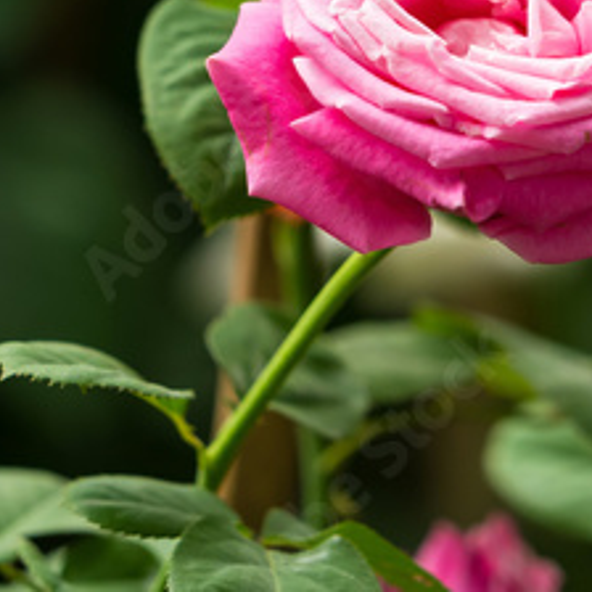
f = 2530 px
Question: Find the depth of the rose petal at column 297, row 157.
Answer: about 41 cm

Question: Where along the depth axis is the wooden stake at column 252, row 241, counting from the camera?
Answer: about 56 cm

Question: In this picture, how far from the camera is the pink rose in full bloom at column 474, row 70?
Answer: about 41 cm

